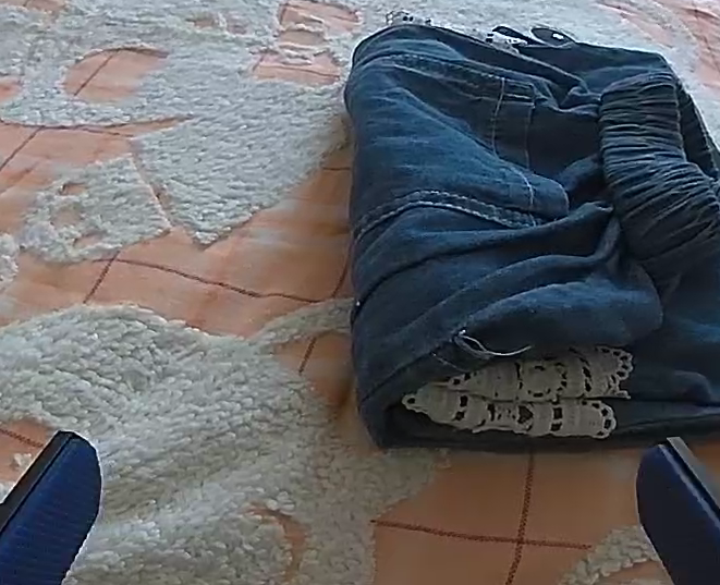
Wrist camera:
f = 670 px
What's the depth of pixel x=325, y=214 in this frame in cm? Roughly is fine. Format: JSON
Answer:
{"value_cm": 26}
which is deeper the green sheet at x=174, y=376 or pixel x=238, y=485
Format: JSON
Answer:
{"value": null}
Give the pixel coordinates of the bedspread. Format: JSON
Answer:
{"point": [114, 218]}
please estimate depth for pixel x=200, y=263
Answer in cm. Roughly is fine. Format: JSON
Answer:
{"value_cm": 23}
